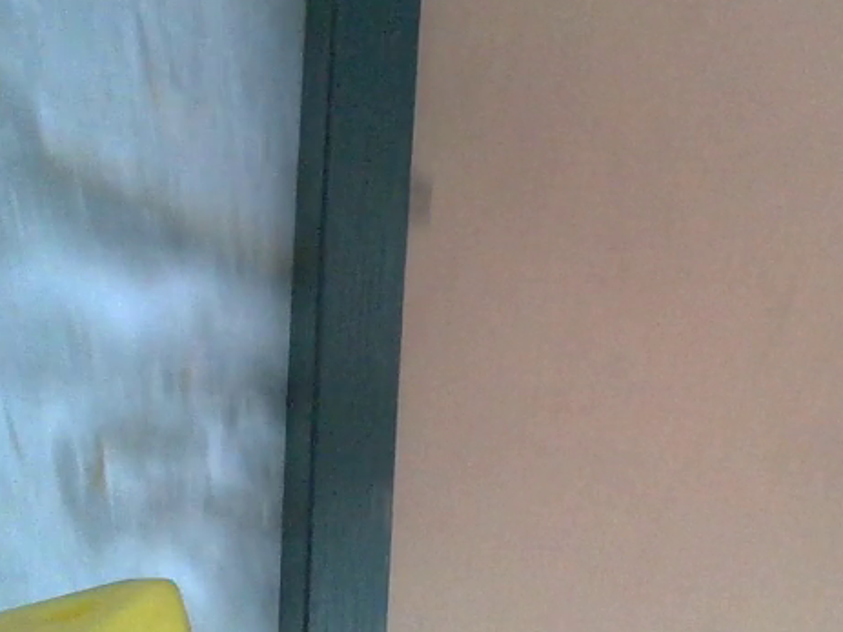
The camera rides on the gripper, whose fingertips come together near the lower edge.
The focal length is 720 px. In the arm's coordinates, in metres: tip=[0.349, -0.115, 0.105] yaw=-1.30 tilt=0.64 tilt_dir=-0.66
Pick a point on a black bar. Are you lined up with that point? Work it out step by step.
Black bar: at (363, 10)
Spot straight below the gripper: (349, 479)
Error right in the picture: about 0.004 m
Error up in the picture: about 0.105 m
Picture right, in the arm's axes = (cos(yaw), sin(yaw)) = (cos(-1.30), sin(-1.30)) = (0.267, -0.964)
Picture up, in the arm's axes = (-sin(yaw), cos(yaw)) = (0.964, 0.267)
Move = error right * picture right + error up * picture up = 0.004 * (0.267, -0.964) + 0.105 * (0.964, 0.267) = (0.102, 0.024) m
Goal = tip + move = (0.349, -0.115) + (0.102, 0.024) = (0.451, -0.091) m
Distance to move = sqrt(0.102^2 + 0.024^2) = 0.105 m
Lined up (within 0.02 m)? 0.105 >= 0.02, so no
